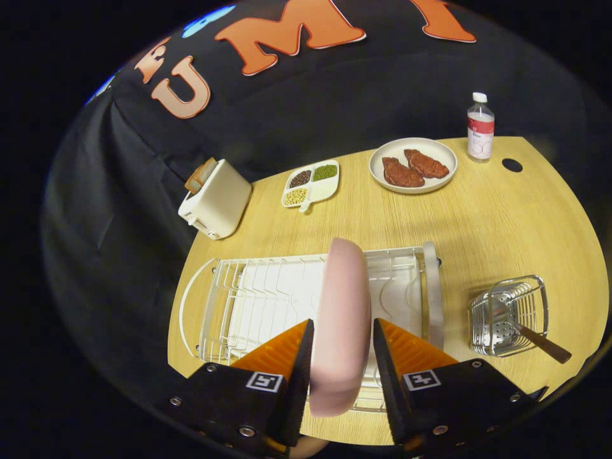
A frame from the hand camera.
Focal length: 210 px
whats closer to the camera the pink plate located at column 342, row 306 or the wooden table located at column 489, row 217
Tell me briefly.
Looks like the pink plate.
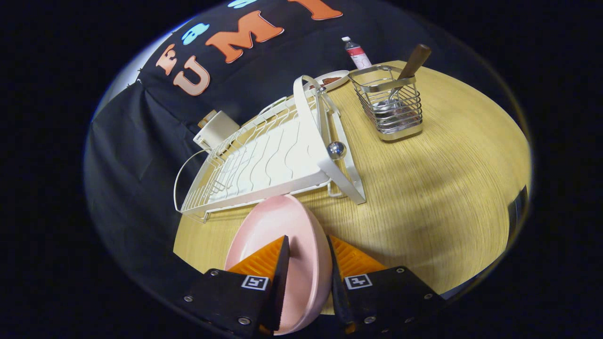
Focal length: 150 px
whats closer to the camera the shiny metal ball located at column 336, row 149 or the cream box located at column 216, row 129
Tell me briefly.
Looks like the shiny metal ball.
